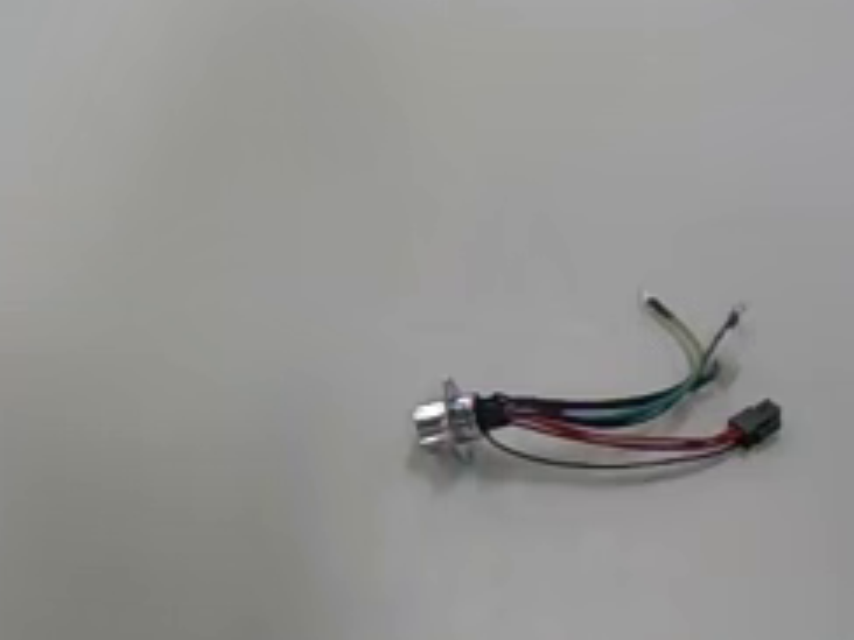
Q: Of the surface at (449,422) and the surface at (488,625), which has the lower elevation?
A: the surface at (488,625)
